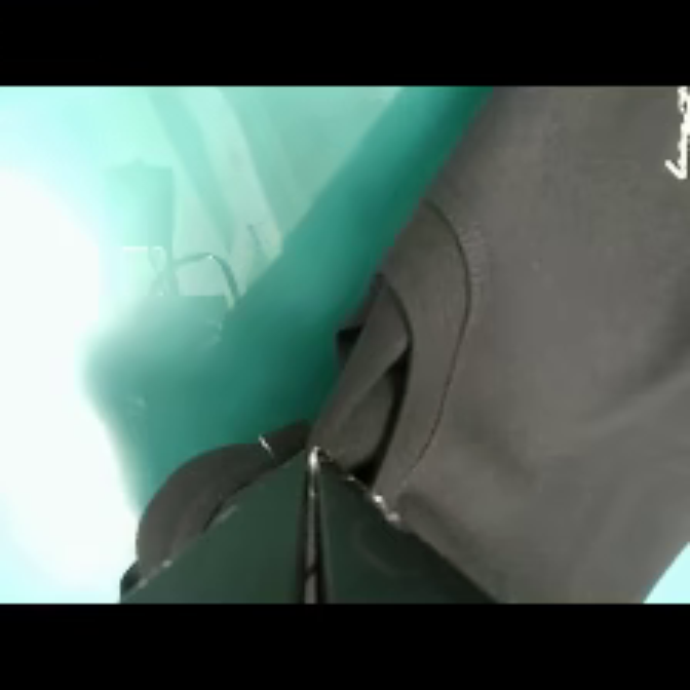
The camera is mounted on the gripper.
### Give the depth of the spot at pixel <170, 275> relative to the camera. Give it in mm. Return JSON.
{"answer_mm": 266}

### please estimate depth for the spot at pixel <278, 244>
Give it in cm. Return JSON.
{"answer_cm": 27.3}

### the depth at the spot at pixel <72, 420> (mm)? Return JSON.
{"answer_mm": 269}

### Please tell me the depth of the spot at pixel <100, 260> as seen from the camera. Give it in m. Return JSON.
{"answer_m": 0.260}

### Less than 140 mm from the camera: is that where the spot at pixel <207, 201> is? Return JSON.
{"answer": false}

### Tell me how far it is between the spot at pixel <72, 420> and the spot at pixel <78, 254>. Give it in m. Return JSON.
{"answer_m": 0.060}

